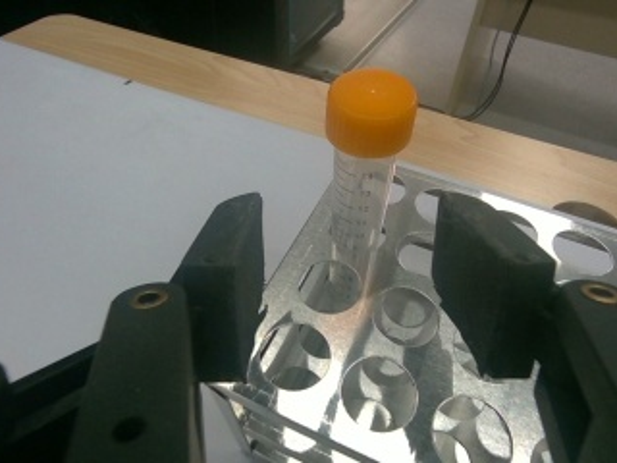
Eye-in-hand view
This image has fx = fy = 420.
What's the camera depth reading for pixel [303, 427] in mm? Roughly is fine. 100 millimetres.
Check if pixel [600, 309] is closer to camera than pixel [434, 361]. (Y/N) Y.
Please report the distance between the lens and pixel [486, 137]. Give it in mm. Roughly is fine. 327 millimetres.
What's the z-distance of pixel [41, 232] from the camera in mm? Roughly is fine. 232 millimetres.
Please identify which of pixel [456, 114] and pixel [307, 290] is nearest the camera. Pixel [307, 290].
